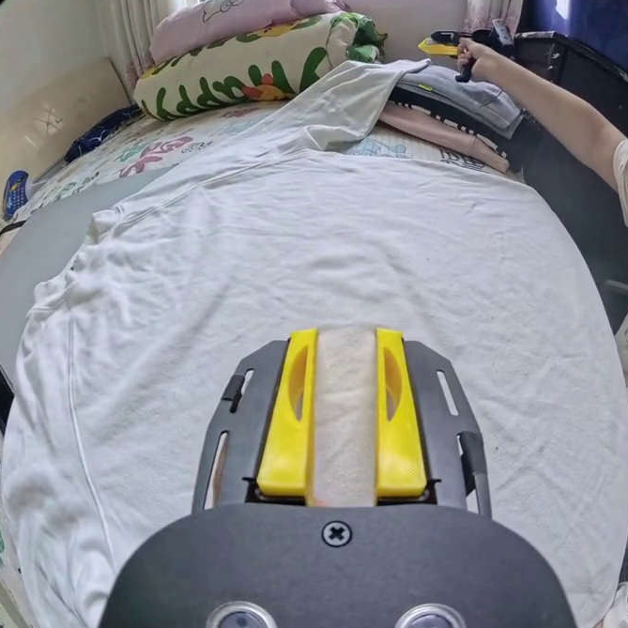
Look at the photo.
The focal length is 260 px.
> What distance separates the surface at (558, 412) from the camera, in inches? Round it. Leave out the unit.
6
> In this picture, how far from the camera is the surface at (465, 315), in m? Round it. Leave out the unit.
0.23
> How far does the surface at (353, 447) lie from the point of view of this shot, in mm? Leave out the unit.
178
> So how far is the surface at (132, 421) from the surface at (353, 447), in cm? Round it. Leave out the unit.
19
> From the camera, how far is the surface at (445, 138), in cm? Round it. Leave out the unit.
47
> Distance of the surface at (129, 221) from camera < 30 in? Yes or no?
Yes
